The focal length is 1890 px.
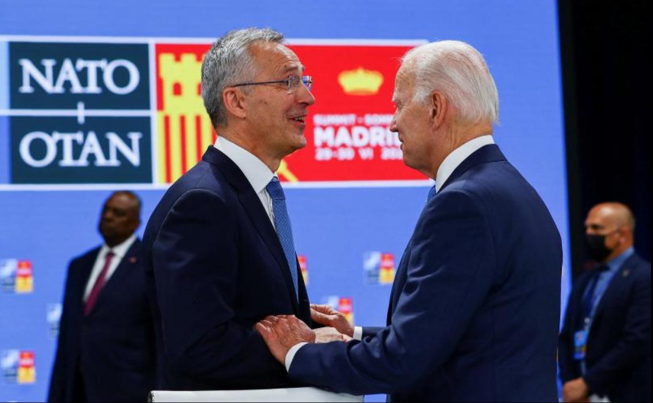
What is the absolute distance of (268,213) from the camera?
189 inches

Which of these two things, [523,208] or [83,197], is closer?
[523,208]

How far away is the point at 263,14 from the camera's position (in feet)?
32.2

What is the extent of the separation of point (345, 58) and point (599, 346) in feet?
8.07

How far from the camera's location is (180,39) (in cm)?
954

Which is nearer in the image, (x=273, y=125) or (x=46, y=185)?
(x=273, y=125)

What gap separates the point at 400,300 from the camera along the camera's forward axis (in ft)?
13.3

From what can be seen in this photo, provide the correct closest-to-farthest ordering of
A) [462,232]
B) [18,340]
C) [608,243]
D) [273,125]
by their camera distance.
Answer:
[462,232] < [273,125] < [18,340] < [608,243]

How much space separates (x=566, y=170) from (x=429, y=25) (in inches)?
44.4

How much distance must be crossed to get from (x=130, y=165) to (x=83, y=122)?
318 millimetres

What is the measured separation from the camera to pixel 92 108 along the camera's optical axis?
366 inches

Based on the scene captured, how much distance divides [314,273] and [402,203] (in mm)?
614

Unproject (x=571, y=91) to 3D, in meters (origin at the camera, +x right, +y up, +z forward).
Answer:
(1.38, 0.62, 10.63)

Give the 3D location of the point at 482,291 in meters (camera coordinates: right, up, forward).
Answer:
(0.32, -0.19, 3.91)

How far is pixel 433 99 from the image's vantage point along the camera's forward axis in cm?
432

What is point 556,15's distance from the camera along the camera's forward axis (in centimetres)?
1050

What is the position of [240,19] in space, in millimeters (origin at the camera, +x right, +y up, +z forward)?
(-443, 941, 9781)

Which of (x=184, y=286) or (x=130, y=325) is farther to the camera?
(x=130, y=325)

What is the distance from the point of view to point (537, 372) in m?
4.06

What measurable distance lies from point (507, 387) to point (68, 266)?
222 inches

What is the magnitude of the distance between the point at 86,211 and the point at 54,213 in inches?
7.3

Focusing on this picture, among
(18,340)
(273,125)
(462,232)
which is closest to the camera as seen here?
(462,232)

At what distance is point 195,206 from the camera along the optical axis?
4297mm
